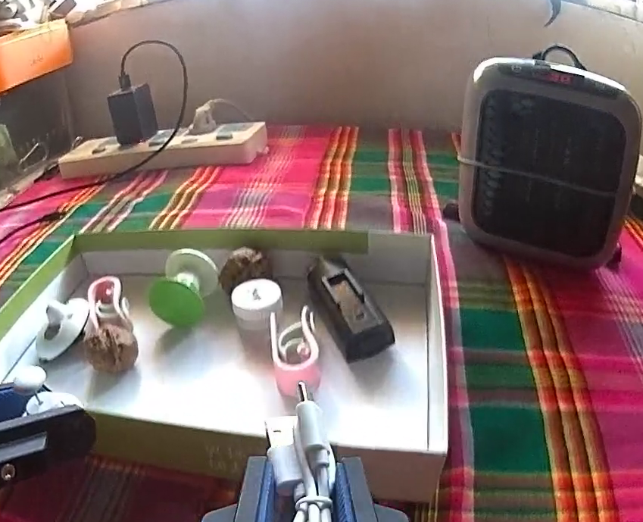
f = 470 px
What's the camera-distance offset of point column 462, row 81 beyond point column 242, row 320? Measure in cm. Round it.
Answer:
approximately 30 cm
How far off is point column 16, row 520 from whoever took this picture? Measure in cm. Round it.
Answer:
approximately 15 cm
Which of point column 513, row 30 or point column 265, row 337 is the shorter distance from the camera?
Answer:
point column 265, row 337
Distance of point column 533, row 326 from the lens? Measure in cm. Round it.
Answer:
approximately 25 cm
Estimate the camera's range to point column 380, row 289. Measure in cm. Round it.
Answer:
approximately 27 cm
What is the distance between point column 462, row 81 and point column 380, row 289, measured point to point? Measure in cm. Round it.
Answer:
approximately 39 cm
